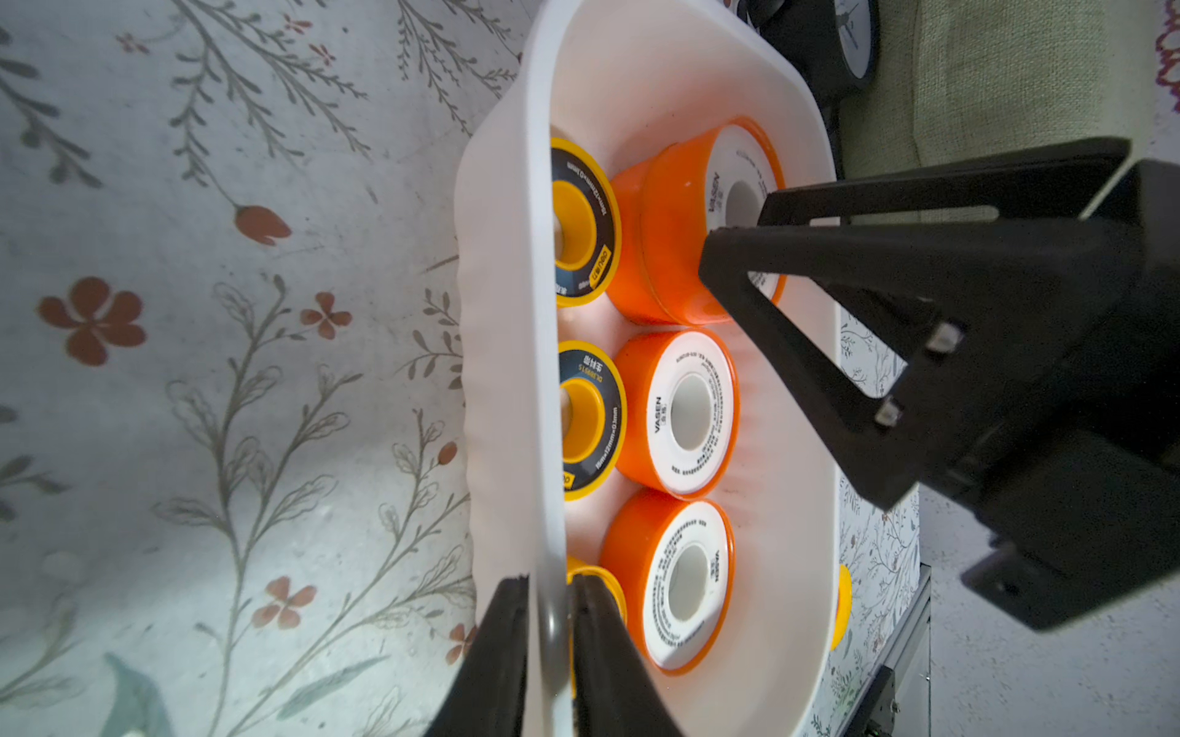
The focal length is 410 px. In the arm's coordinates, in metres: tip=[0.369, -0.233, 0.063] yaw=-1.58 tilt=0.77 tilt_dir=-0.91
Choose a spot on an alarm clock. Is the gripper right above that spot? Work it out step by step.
Alarm clock: pixel (825, 37)
Where the gripper would land: (471, 528)
Error right in the image ≈ 0.203 m
Error up in the image ≈ 0.219 m
Image right, in the arm's axes = (cos(yaw), sin(yaw)) = (cos(-1.58), sin(-1.58)) = (-0.009, -1.000)
Image up, in the arm's axes = (-sin(yaw), cos(yaw)) = (1.000, -0.009)
Move = error right × image right + error up × image up = 0.203 × (-0.009, -1.000) + 0.219 × (1.000, -0.009) = (0.217, -0.205) m
New position = tip + move = (0.369, -0.233) + (0.217, -0.205) = (0.586, -0.438) m
Distance to move = √(0.217² + (-0.205)²) = 0.299 m
Lined up (within 0.02 m)? 0.299 ≥ 0.02, so no
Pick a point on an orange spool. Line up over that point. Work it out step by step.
Orange spool: pixel (694, 190)
Where the gripper would land: (471, 528)
Error right in the image ≈ 0.064 m
Error up in the image ≈ 0.105 m
Image right, in the arm's axes = (cos(yaw), sin(yaw)) = (cos(-1.58), sin(-1.58)) = (-0.009, -1.000)
Image up, in the arm's axes = (-sin(yaw), cos(yaw)) = (1.000, -0.009)
Move = error right × image right + error up × image up = 0.064 × (-0.009, -1.000) + 0.105 × (1.000, -0.009) = (0.104, -0.065) m
New position = tip + move = (0.369, -0.233) + (0.104, -0.065) = (0.473, -0.298) m
Distance to move = √(0.104² + (-0.065)²) = 0.123 m
Lined up to begin with (within 0.02 m)? 0.123 ≥ 0.02, so no
